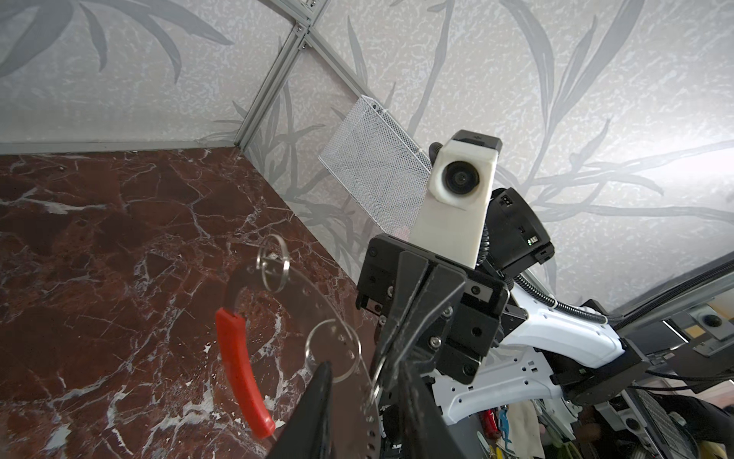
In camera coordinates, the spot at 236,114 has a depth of 74.0 cm.
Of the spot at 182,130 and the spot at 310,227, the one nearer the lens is the spot at 182,130.
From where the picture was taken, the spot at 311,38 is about 66.0 cm away.
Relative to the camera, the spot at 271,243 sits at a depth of 59.2 cm.
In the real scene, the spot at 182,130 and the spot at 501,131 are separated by 77.5 cm, point to point.
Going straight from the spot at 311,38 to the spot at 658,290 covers 100.0 cm.
